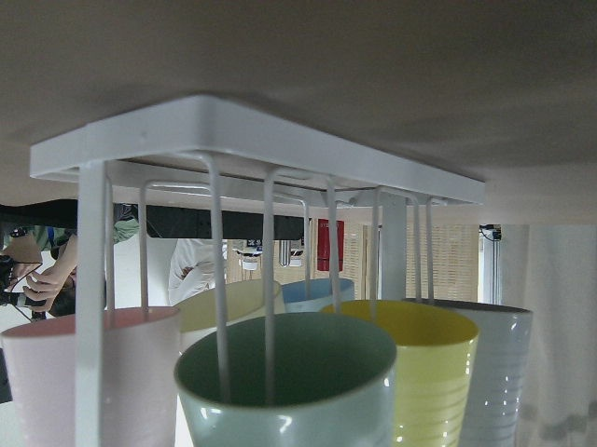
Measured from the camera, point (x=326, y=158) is 153 mm away.
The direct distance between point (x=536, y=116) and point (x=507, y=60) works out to 48 mm.
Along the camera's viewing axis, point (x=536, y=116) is 129 mm out.
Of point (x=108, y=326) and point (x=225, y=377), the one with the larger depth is point (x=108, y=326).
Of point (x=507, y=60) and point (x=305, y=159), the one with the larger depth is point (x=305, y=159).
